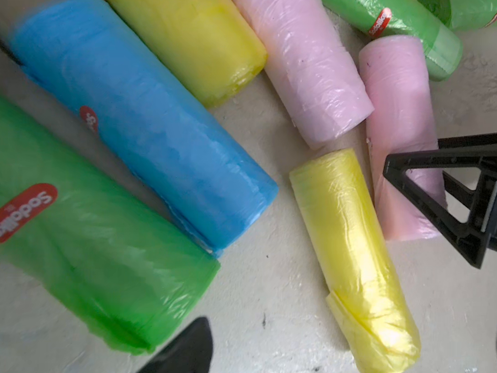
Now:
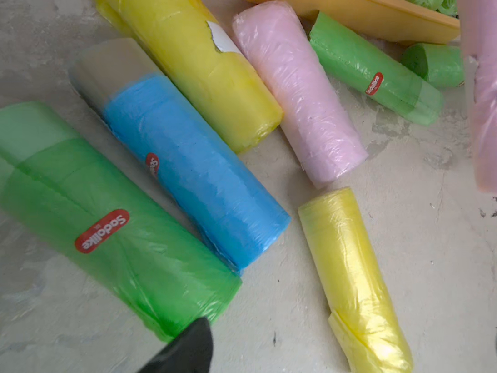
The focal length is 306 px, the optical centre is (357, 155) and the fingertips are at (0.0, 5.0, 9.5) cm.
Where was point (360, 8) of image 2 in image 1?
out of view
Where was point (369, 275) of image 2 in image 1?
[374, 253]
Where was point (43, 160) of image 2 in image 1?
out of view
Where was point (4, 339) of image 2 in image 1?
out of view
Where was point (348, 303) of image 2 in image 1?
[349, 284]
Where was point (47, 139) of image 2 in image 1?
out of view
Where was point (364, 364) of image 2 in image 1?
[367, 350]
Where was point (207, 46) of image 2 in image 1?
out of view
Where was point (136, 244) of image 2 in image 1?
[70, 230]
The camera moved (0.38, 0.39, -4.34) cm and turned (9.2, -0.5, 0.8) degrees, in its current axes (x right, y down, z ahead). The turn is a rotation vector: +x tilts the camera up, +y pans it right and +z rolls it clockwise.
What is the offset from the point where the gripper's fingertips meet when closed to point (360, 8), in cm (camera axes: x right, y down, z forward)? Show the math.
Same point in image 1: out of view, so can't triangulate
Depth ≈ 26.6 cm
Right of the camera ≈ 0.3 cm
Down from the camera ≈ -12.0 cm
Offset = (right, down, depth) − fingertips = (0.3, -12.0, 26.6) − (0.0, 5.0, 9.5) = (0.3, -17.0, 17.1) cm
Would the fingertips close on that exact spot? no
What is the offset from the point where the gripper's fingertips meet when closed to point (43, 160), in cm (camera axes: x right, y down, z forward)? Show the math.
Same point in image 1: out of view, so can't triangulate
Depth ≈ 14.7 cm
Right of the camera = (x − centre x) × depth ÷ focal length = (43 − 357) × 14.7 ÷ 306 = -15.1 cm
Down from the camera = (y − centre y) × depth ÷ focal length = (160 − 155) × 14.7 ÷ 306 = 0.2 cm
Offset = (right, down, depth) − fingertips = (-15.1, 0.2, 14.7) − (0.0, 5.0, 9.5) = (-15.1, -4.8, 5.2) cm
Would the fingertips close on that exact spot? no
